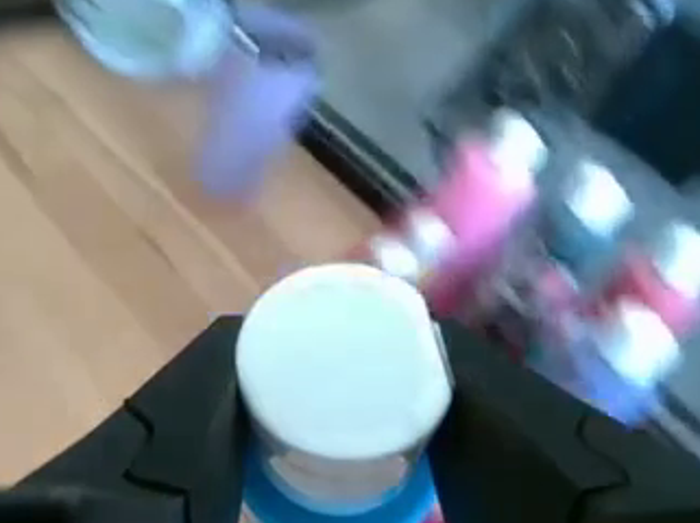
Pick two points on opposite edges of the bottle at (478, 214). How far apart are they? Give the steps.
Physical size ≈ 5.7 cm
Endpoints: (434, 191), (514, 233)
Apparent size = √((514 − 434)² + (233 − 191)²) = 90 px
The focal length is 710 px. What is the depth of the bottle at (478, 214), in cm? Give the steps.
Depth = focal length × physical size ÷ apparent size = 710 × 5.7 ÷ 90 = 45.0 cm
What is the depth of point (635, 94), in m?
2.615
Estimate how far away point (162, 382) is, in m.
0.081
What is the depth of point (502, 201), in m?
0.443
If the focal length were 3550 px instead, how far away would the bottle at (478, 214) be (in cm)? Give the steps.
Depth = focal length × physical size ÷ apparent size = 3550 × 5.7 ÷ 90 = 224.8 cm
